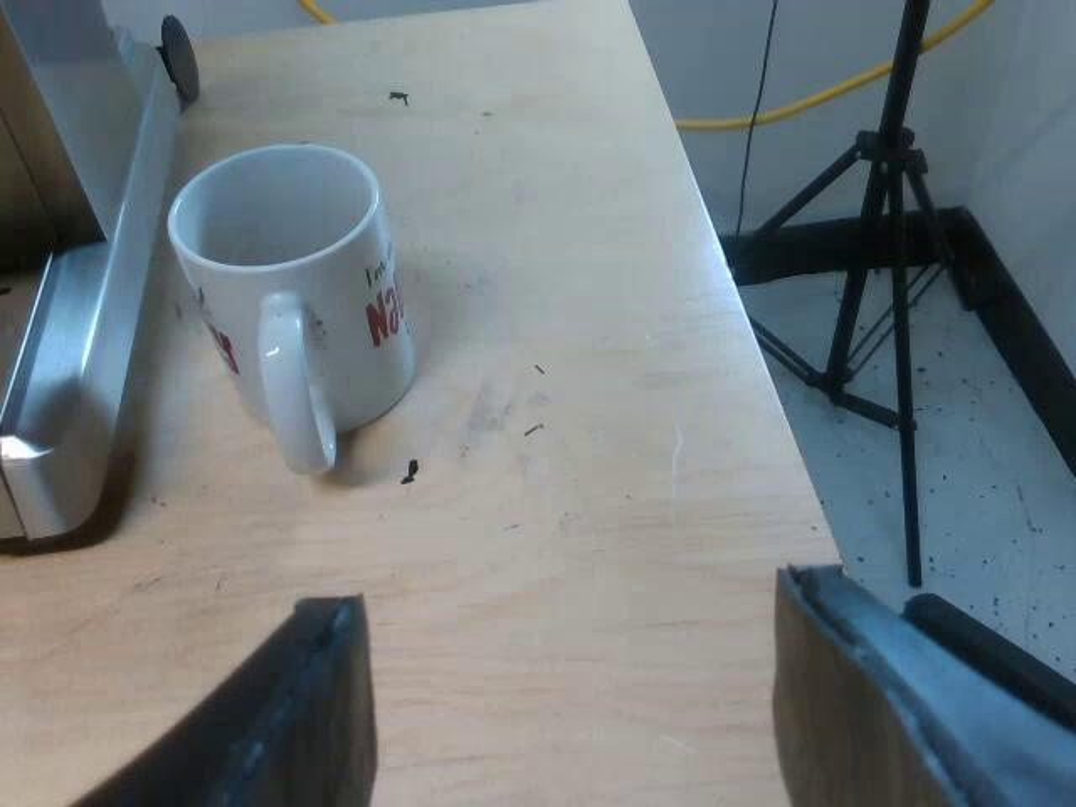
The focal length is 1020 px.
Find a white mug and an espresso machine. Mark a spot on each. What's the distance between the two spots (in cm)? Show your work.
White mug: at (278, 231), depth ≈ 44.8 cm
Espresso machine: at (91, 96), depth ≈ 47.1 cm
Gap in the image plane ≈ 11.2 cm
Depth gap = 47.1 − 44.8 = 2.3 cm
Total distance = √(gap in the image plane² + depth gap²) = √(11.2² + 2.3²) = 11.4 cm
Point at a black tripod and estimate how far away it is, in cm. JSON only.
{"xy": [891, 155], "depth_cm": 112.6}
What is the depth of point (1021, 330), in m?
1.444
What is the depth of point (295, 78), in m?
0.652
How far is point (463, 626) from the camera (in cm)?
38.2
